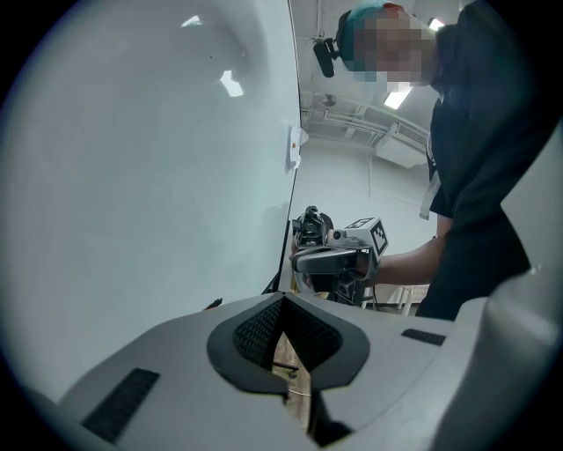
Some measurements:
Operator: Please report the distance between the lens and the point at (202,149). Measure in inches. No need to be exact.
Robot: 5 in
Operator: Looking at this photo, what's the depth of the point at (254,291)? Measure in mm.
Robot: 360 mm
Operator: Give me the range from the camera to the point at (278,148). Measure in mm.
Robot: 367 mm
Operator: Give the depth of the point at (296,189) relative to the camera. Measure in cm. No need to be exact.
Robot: 230 cm
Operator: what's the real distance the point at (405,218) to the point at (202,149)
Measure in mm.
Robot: 3208 mm
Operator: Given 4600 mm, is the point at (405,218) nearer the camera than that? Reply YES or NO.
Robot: YES
